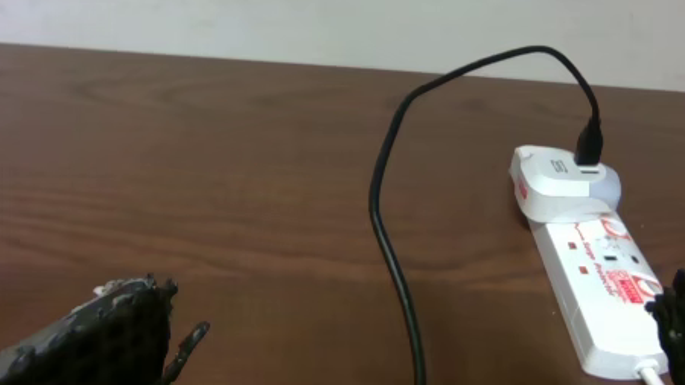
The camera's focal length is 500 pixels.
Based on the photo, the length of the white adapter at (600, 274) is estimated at 6.2 inches.
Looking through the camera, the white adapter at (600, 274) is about 12.2 inches away.
